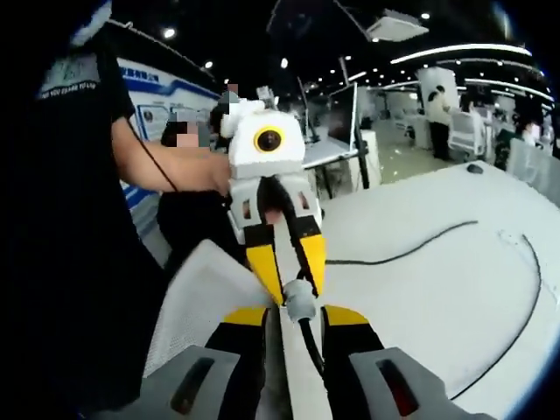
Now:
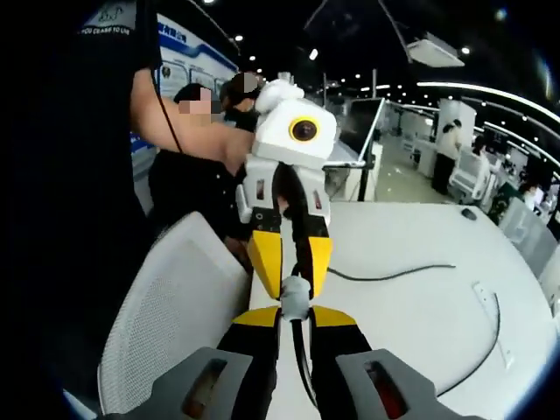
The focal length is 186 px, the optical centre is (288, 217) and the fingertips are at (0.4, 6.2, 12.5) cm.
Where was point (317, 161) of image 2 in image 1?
[293, 164]
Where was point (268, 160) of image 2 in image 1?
[249, 179]
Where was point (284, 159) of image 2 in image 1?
[264, 173]
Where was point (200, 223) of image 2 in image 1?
[212, 249]
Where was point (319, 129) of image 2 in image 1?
[283, 135]
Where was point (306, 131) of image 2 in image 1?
[271, 141]
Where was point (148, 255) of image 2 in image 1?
[167, 291]
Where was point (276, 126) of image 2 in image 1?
[242, 145]
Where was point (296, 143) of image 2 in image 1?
[266, 155]
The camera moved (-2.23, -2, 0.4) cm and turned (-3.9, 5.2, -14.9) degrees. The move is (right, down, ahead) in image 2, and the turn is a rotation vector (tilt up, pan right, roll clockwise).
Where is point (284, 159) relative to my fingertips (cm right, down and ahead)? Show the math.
Same point in image 1: (264, 173)
Lens distortion: small
Corrected for the turn = (264, 173) rotated by (3.9, -5.2, 14.9) degrees = (260, 152)
Parallax in x = 260 - 284 = -24 px
Pixels from centre = 260 - 288 = -28 px
Depth = (focal length * move right - pixels from centre * move ahead) / parallax = (186 * (-2.23) - (-28) * 0.4) / (-24) = (-414.78 - (-11.2)) / (-24) = -403.58 / (-24) = 16.8 cm
Right of the camera: about -0.3 cm
Down from the camera: about -5.4 cm
Offset = (right, down, depth) - fingertips = (-0.3, -5.4, 16.8) - (0.4, 6.2, 12.5) = (-0.7, -11.6, 4.3) cm
Between the fingers? no
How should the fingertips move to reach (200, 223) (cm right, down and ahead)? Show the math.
Same point in image 1: (212, 249)
Lens distortion: too large to triangulate
Depth: about 32.5 cm
Right of the camera: about -16.6 cm
Down from the camera: about 1.1 cm
Offset = (right, down, depth) - fingertips = (-16.6, 1.1, 32.5) - (0.4, 6.2, 12.5) = (-17.0, -5.1, 20.0) cm
Between the fingers? no
